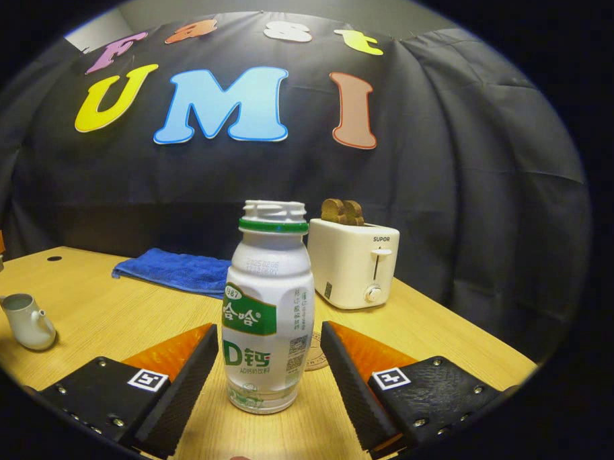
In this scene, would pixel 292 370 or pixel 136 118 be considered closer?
pixel 292 370

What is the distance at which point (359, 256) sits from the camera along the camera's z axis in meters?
0.336

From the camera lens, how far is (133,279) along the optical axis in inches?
13.04

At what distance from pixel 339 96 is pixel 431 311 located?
0.663 meters

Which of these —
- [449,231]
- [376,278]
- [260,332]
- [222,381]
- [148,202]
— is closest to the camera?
[260,332]

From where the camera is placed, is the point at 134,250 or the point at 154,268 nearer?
the point at 154,268

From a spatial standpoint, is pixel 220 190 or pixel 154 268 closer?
pixel 154 268

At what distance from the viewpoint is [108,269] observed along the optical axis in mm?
349

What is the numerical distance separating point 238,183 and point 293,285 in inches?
17.74

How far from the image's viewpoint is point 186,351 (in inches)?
3.47

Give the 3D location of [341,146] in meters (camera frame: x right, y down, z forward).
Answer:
(0.102, -0.259, 0.543)

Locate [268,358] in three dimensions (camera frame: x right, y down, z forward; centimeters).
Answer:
(-1.8, 8.2, 9.8)

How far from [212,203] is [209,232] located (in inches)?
3.27

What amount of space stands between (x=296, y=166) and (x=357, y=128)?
0.777 feet

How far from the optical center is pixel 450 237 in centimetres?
56.5

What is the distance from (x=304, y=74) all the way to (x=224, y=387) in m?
0.795

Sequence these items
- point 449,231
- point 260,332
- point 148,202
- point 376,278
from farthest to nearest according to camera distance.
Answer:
point 449,231, point 148,202, point 376,278, point 260,332

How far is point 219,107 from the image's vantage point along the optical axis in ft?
1.450

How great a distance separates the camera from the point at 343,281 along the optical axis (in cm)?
34.3

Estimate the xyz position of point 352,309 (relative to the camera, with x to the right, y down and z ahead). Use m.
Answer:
(0.086, 0.160, 0.355)

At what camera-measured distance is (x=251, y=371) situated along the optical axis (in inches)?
3.92

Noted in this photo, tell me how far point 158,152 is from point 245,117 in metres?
0.257

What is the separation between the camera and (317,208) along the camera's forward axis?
549 mm
